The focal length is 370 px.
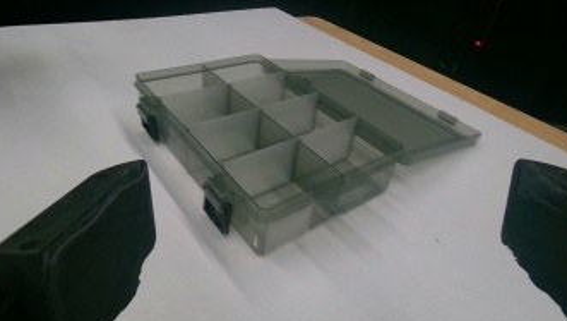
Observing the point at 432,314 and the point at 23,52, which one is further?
the point at 23,52

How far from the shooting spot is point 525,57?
172.8 cm

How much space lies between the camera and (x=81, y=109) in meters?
0.343

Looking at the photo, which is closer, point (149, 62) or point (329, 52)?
point (149, 62)

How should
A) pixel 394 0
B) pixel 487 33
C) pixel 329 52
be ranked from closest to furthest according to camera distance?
1. pixel 329 52
2. pixel 394 0
3. pixel 487 33

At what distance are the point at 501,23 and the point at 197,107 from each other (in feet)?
6.347

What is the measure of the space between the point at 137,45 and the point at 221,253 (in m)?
0.350

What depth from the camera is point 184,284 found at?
0.212m

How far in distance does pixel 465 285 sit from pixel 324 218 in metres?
0.097

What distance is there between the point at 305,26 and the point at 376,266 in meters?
0.483

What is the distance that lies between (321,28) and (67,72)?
17.04 inches

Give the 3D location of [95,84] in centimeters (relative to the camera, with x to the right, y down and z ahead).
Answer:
(-19.3, -7.7, 38.2)

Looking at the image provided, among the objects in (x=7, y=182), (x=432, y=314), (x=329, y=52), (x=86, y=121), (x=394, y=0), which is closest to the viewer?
(x=432, y=314)

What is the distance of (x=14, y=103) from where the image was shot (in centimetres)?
33.7

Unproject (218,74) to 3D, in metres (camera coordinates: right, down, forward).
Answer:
(-0.063, -0.084, 0.364)

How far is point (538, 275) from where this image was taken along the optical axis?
76 millimetres

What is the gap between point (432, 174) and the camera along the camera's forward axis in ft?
1.052

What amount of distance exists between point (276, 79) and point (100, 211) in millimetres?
300

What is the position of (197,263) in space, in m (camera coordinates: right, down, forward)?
(-0.051, 0.061, 0.224)

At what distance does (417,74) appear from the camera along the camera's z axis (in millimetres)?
548

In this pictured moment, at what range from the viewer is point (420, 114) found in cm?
39.5

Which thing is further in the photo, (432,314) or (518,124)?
(518,124)

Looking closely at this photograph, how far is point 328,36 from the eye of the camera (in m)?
0.590
